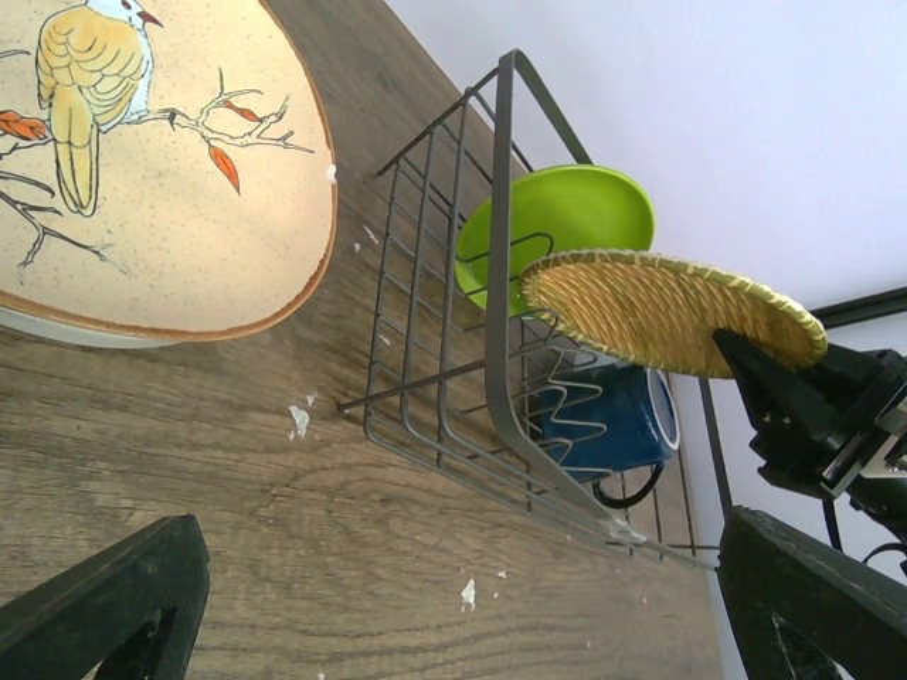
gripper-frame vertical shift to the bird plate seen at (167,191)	Up 3.5 centimetres
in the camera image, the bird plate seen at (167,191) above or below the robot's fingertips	Above
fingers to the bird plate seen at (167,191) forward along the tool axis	15.2 centimetres
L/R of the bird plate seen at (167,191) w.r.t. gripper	Left
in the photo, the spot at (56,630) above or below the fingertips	Below
